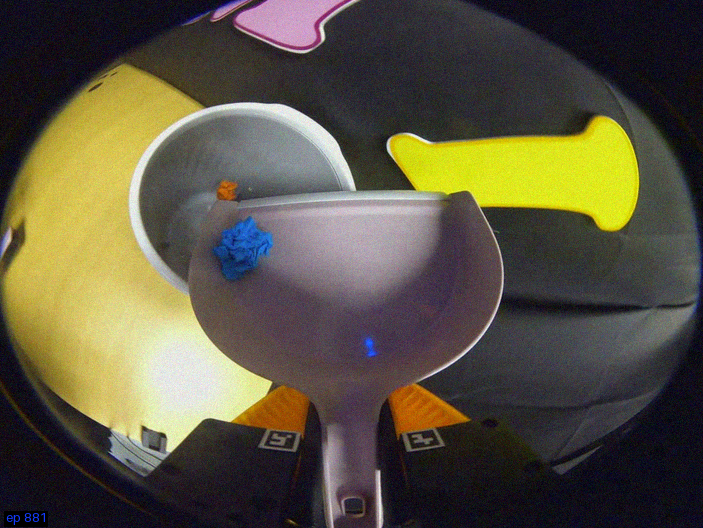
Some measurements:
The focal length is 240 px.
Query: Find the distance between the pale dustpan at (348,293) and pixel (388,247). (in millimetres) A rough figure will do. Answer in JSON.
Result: {"result_mm": 48}
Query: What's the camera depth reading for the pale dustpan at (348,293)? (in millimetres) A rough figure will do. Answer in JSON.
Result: {"result_mm": 168}
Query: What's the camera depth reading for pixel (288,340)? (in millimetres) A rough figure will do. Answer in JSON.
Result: {"result_mm": 151}
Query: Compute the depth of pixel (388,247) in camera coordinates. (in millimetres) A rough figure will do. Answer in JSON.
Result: {"result_mm": 172}
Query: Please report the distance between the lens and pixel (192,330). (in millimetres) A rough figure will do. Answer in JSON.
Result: {"result_mm": 301}
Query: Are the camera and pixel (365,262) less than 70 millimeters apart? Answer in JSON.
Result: {"result": false}
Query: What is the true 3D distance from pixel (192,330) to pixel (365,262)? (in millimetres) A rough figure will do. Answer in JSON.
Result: {"result_mm": 320}
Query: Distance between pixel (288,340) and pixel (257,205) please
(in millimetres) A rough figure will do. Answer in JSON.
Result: {"result_mm": 122}
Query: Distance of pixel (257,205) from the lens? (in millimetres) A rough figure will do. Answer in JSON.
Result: {"result_mm": 176}
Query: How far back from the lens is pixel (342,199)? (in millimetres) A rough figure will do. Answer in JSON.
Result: {"result_mm": 171}
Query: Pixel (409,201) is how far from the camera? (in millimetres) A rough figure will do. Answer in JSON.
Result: {"result_mm": 169}
